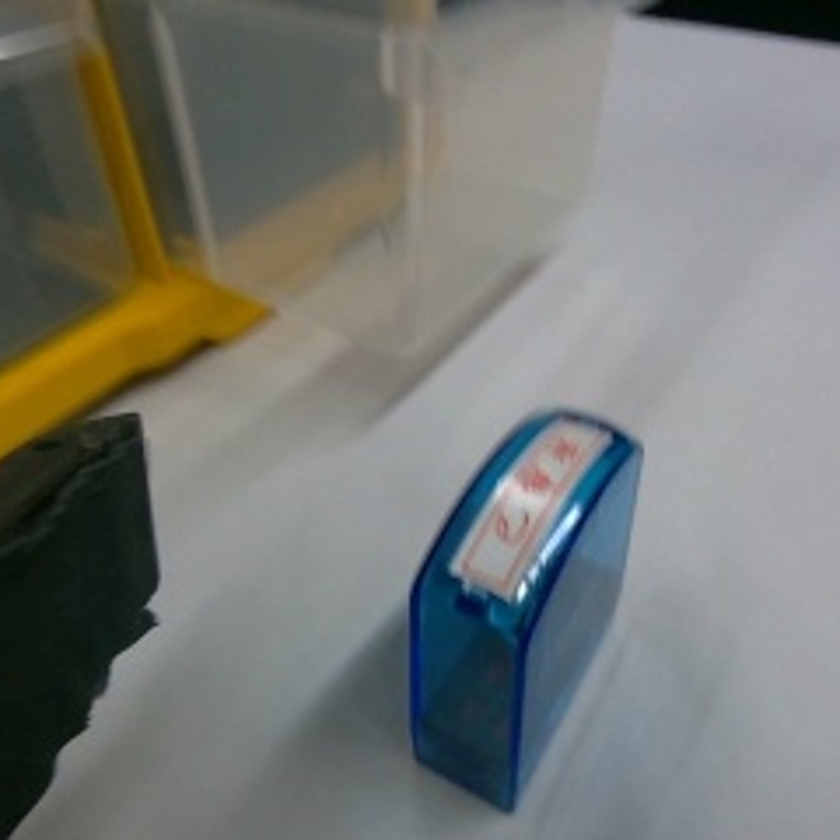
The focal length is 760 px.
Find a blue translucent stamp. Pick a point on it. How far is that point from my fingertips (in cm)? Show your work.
Where the fingertips would meet: pixel (513, 471), depth ~ 11.4 cm
Blue translucent stamp: pixel (516, 586), depth ~ 10.6 cm
Ahead = object depth - fingertip depth = 10.6 - 11.4 = -0.8 cm
Right of the fingertips ~ 0.0 cm
Down from the fingertips ~ 1.6 cm
Distance = sqrt(ahead**2 + right**2 + down**2) = sqrt((-0.8)**2 + 0.0**2 + 1.6**2) = 1.8 cm
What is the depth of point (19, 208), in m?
0.184
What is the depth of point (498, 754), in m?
0.125
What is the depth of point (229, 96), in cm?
17.4
